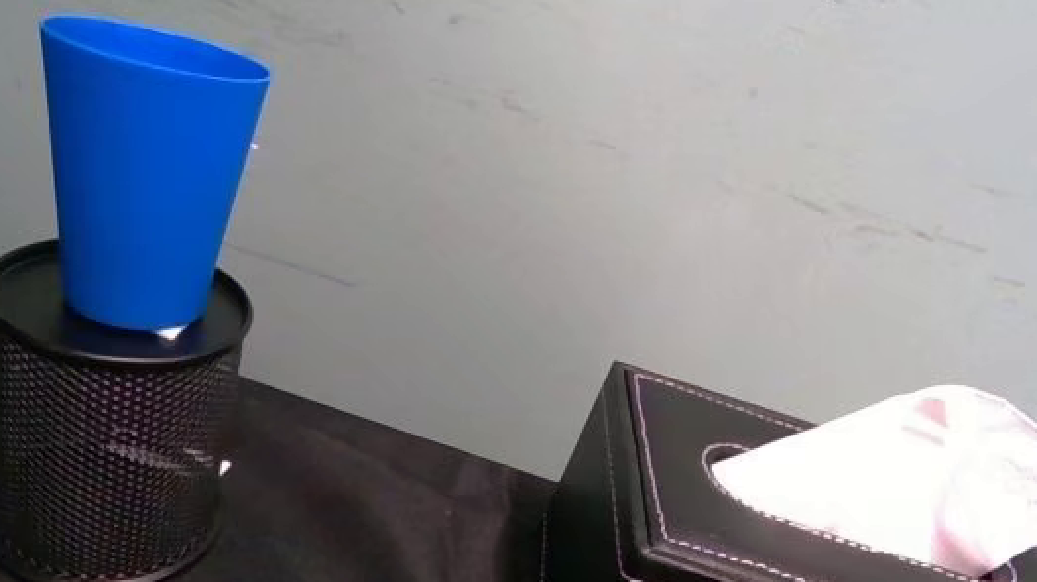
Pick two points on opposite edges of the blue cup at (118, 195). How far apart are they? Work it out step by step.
Physical size ≈ 9.5 cm
Edges: (86, 319), (161, 30)
Size in the image = sqrt((161 - 86)^2 + (319 - 30)^2) = 299 px
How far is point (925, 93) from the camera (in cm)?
51.6
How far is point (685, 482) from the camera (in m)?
0.26
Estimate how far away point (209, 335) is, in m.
0.25
